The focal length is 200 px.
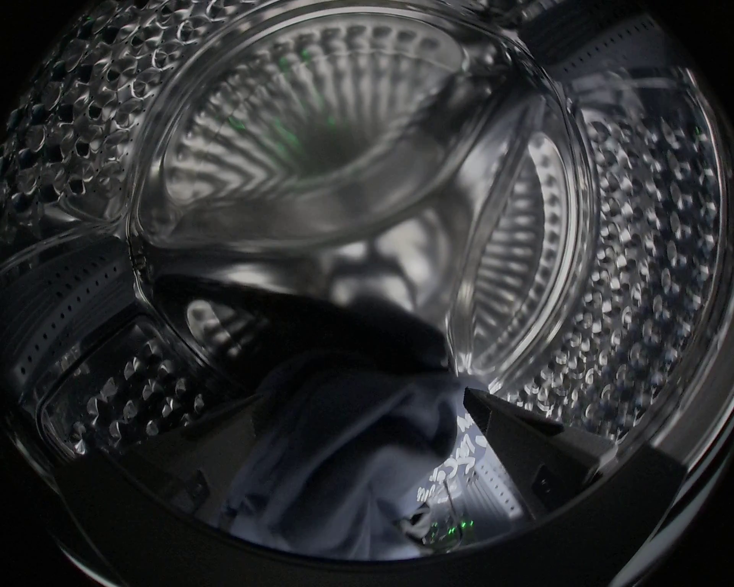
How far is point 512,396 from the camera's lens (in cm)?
21.8

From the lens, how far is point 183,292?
14.9 cm

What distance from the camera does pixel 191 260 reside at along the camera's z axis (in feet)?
0.441

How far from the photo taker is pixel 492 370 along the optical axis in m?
0.234

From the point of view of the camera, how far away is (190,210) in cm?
11.6

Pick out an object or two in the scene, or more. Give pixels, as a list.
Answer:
- pale blue garment (345, 458)
- drum (321, 137)
